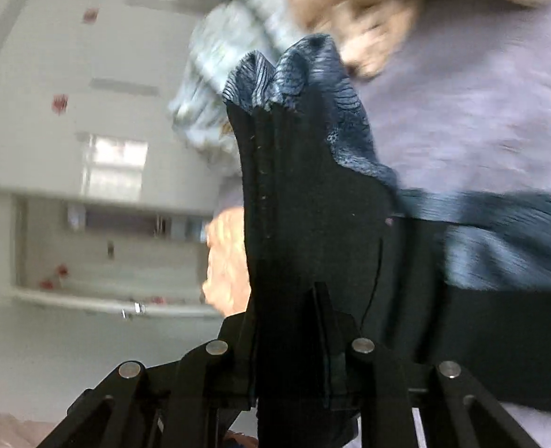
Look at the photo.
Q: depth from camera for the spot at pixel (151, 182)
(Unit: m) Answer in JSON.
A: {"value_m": 1.814}
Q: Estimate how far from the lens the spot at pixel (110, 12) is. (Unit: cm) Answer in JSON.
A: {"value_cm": 138.8}
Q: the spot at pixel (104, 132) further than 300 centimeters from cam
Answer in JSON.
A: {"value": false}
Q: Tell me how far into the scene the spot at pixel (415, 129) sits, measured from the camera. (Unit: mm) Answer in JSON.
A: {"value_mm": 287}
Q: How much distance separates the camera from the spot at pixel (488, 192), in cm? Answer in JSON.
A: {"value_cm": 19.7}
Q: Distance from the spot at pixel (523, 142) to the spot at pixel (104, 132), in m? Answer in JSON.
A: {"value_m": 2.031}
